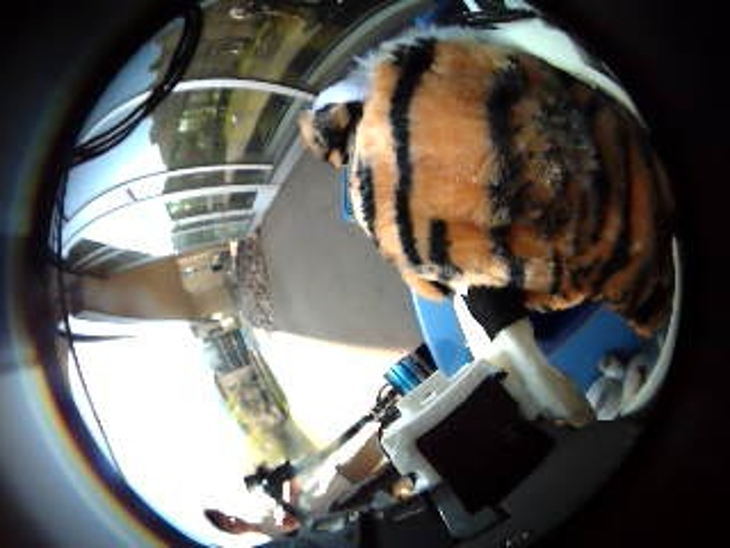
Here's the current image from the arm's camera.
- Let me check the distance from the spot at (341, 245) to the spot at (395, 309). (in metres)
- 0.755 m
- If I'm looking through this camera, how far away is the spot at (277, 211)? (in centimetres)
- 258.5 cm
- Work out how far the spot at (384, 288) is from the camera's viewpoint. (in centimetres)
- 132.0 cm
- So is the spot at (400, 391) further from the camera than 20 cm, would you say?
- Yes
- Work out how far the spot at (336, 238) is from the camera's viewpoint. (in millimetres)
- 1608 mm
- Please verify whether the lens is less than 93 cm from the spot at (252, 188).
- No
